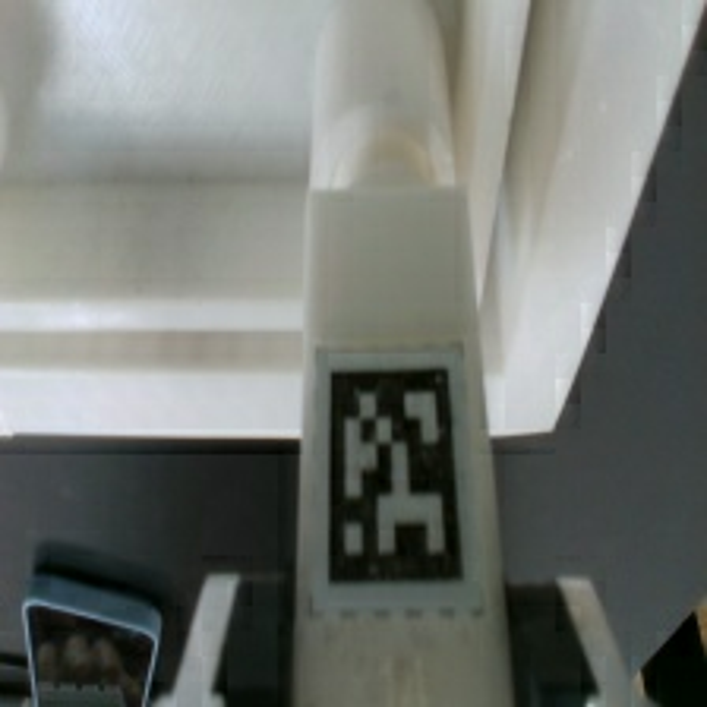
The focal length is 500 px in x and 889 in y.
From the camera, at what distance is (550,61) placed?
10.5 cm

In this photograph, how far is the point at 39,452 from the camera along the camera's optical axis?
23.1 cm

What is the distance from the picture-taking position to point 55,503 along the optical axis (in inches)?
9.97

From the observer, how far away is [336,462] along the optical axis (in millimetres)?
72

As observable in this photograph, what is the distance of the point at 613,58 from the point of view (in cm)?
9.7

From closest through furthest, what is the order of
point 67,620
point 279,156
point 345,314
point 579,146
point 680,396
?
point 345,314 → point 579,146 → point 279,156 → point 680,396 → point 67,620

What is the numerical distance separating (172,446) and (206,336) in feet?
0.311

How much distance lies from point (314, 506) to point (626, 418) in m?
0.184

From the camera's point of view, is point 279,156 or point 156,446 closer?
point 279,156

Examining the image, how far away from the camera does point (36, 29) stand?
0.406 ft

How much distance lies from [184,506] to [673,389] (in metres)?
0.224

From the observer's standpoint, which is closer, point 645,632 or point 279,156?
point 279,156

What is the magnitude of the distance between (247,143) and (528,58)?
0.074m

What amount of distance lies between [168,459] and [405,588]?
0.190 m

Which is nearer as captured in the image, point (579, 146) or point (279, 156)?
point (579, 146)

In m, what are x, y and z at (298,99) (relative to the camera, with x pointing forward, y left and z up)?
(0.133, 0.016, 0.037)

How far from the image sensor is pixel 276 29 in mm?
124

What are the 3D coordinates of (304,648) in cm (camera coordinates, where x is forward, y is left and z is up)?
(6.7, 0.7, -2.3)

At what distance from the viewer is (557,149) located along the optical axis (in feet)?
0.352

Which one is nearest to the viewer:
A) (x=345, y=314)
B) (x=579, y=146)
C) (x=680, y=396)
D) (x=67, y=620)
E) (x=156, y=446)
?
(x=345, y=314)

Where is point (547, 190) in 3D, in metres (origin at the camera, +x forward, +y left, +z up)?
(0.113, -0.043, 0.020)

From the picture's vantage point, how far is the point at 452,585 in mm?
69
